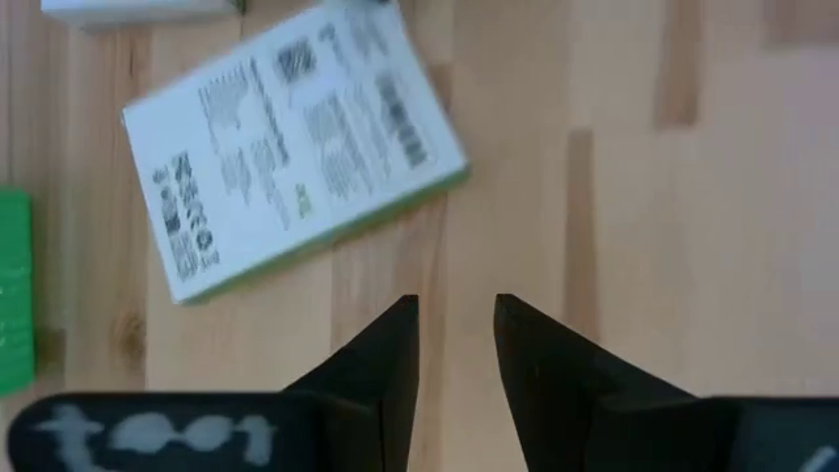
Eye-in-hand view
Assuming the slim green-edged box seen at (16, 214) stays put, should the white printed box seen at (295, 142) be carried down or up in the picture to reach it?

Down.

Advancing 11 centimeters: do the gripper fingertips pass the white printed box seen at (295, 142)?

Yes.

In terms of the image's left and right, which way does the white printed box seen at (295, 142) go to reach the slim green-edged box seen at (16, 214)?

Left.

